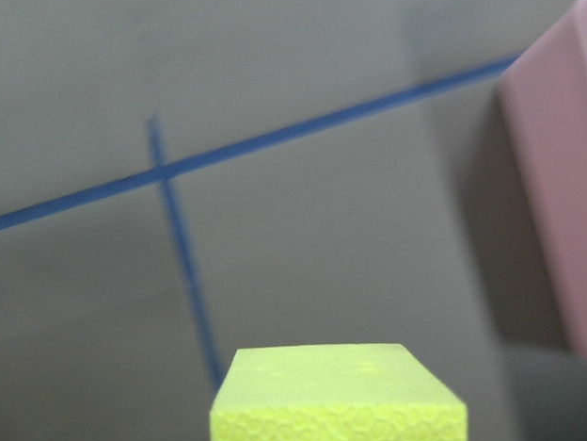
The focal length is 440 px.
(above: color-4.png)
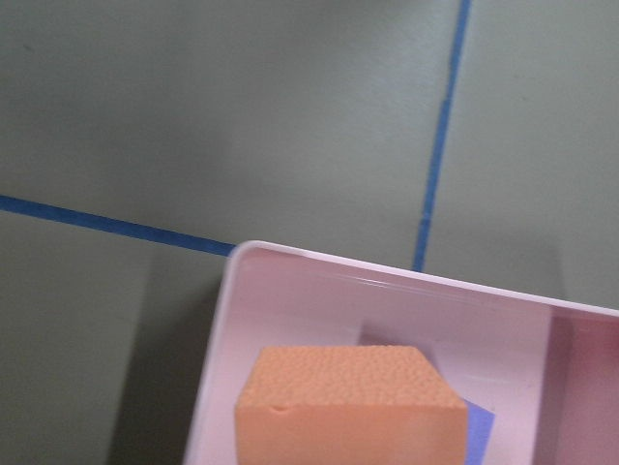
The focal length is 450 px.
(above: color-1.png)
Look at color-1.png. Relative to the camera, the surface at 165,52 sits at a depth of 13.3 in.
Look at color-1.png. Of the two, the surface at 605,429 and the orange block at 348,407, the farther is the surface at 605,429.
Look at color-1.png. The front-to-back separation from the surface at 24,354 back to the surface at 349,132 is 2.3 in.
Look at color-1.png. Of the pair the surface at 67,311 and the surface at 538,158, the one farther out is the surface at 538,158.
